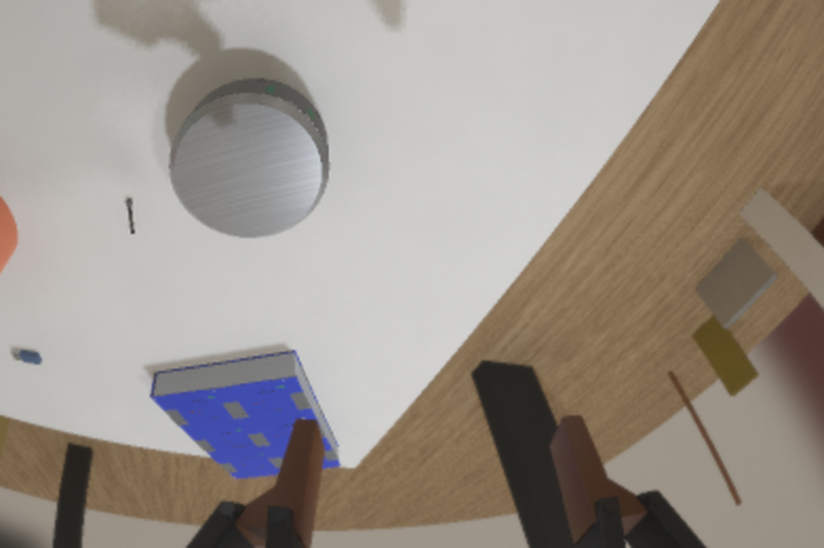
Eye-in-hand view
Does the can at (251, 159) appear on the left or right relative to the tool tip?
Answer:
left
Determine the left-right offset of the book at (243, 409) from the fingertips.
Answer:
left: 16.7 centimeters
Determine how far the end effector tips are from the surface at (22, 310).
Answer:
36.3 centimeters
Teleop check — nudging the hand 20 centimeters forward, would it still be short of the book at (243, 409)?
Answer:
no
left/right distance from the fingertips to the surface at (123, 180)
Answer:
left: 18.5 centimeters
In the approach direction, what's the distance between the fingertips and the surface at (123, 180)?
Answer:
12.7 centimeters
If we only count the gripper's forward direction, how far is the can at (251, 159) from the fingertips?
Answer:
10.9 centimeters
